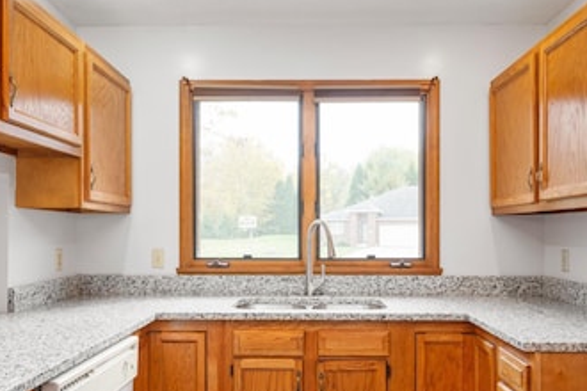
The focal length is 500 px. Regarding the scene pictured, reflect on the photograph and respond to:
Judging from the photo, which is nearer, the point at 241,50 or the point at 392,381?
the point at 392,381

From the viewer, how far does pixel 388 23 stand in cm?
289

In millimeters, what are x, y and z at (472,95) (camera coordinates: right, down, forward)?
(1020, -564, 2893)

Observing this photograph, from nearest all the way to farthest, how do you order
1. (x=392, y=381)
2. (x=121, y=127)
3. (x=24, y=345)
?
(x=24, y=345) < (x=392, y=381) < (x=121, y=127)

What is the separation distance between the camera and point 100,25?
9.73 ft

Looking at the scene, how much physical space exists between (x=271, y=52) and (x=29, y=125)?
4.82ft

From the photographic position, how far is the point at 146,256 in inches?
113

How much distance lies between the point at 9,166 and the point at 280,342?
145 centimetres

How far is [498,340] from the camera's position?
1.97 m

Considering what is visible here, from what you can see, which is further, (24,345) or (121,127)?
(121,127)

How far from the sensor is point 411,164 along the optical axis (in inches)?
116

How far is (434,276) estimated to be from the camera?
9.23 ft

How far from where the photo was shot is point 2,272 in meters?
2.24

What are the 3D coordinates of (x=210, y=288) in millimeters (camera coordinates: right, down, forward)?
(-467, 536, 2841)

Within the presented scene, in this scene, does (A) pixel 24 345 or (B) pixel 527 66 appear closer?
(A) pixel 24 345

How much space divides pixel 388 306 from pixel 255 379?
2.49 feet

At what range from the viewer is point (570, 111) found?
6.57 ft

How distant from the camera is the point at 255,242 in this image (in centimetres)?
293

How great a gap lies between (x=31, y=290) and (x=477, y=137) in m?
2.46

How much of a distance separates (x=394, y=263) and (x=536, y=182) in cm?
90

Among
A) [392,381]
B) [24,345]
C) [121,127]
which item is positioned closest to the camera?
[24,345]

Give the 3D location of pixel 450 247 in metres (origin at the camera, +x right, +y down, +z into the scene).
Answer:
(0.90, 0.30, 2.83)

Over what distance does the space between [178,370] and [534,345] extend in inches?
59.5
